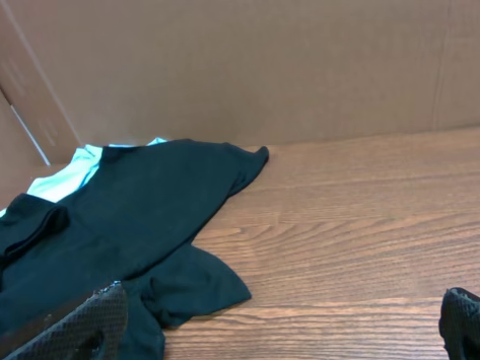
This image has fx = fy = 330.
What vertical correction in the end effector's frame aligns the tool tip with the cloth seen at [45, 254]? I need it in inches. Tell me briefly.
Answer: The gripper should go 6 inches down.
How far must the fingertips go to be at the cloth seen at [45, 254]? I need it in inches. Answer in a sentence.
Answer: The cloth seen at [45, 254] is located 14 inches from the end effector's fingertips.
